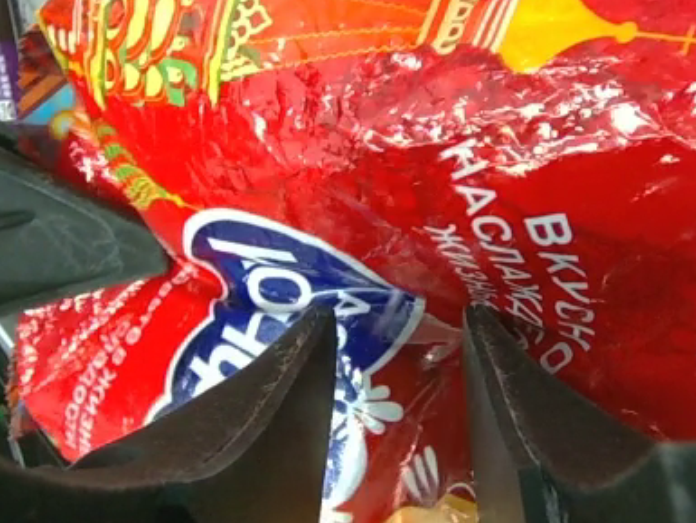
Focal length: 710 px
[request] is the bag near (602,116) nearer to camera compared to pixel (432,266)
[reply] Yes.
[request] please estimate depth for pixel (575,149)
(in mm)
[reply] Roughly 95 mm.
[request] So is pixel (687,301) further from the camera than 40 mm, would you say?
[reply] Yes.
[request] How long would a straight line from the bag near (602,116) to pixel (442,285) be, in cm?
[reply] Roughly 5.2 cm.
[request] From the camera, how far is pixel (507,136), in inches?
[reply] Roughly 4.0 in.
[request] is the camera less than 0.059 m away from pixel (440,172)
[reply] No.
